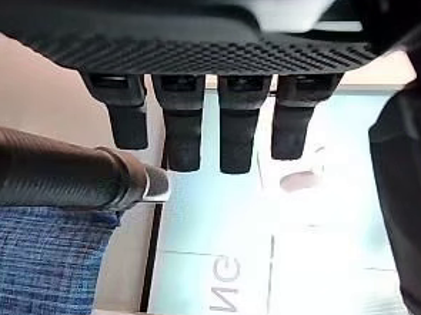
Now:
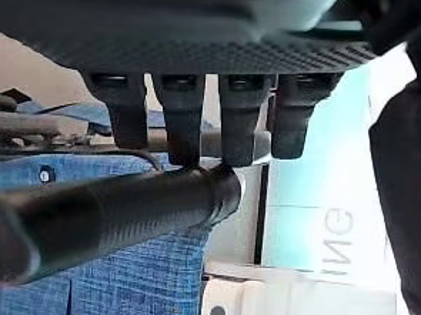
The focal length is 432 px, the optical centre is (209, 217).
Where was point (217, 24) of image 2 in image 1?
on the gripper
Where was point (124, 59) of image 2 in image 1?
on the gripper
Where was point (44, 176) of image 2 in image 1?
out of view
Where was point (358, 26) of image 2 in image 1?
on the gripper
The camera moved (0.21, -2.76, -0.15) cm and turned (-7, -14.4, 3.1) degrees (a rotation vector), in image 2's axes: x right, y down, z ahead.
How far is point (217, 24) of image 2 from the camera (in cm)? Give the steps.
In image 1: it moves with the camera, so can't triangulate
Depth ≈ 6.0 cm
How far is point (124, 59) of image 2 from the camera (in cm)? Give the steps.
In image 1: it moves with the camera, so can't triangulate
Depth ≈ 7.7 cm
